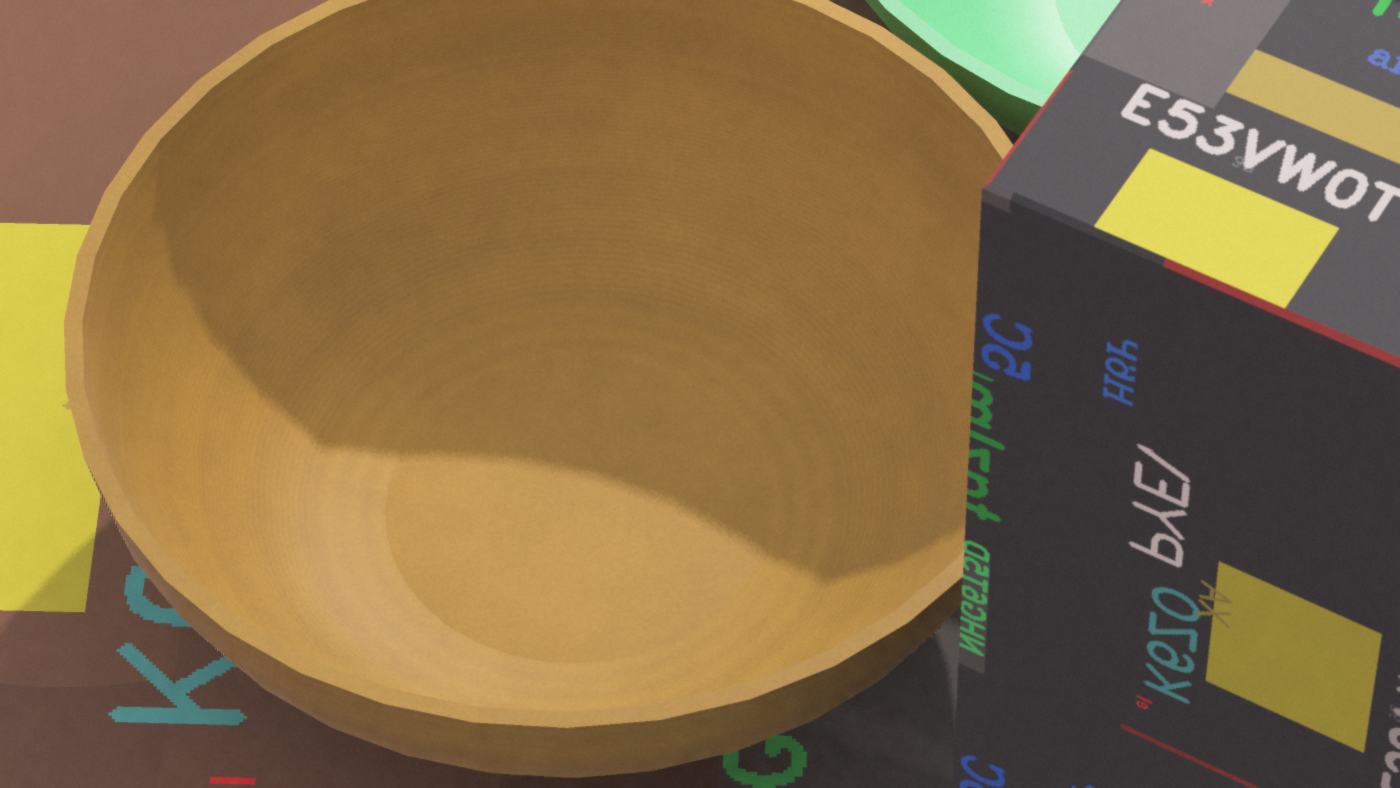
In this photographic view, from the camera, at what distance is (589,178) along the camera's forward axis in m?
0.937

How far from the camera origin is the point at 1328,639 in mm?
699

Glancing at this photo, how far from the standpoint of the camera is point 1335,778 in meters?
0.721

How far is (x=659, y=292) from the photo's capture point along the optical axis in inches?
36.81

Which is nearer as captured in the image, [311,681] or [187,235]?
[311,681]

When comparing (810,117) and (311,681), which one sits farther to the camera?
(810,117)

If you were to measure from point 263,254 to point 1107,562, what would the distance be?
0.809ft

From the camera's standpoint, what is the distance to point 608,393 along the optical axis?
92.5 cm

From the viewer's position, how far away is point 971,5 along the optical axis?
3.197ft

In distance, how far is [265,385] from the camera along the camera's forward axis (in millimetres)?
914

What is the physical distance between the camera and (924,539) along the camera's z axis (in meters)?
0.887

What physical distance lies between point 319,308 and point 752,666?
0.103m

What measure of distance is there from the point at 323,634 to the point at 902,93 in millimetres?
134

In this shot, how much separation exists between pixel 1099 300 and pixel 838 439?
0.242m

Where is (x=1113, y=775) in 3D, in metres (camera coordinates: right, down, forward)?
(0.058, 0.053, 0.749)

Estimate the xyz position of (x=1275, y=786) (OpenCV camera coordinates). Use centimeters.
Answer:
(7.8, 5.3, 72.9)

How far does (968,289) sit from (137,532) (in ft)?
0.500

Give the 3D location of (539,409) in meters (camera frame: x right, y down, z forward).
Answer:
(-0.028, 0.003, 0.923)

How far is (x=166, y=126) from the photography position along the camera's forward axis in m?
0.896

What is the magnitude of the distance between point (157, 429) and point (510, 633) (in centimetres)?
6.8

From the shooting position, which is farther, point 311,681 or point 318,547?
point 318,547
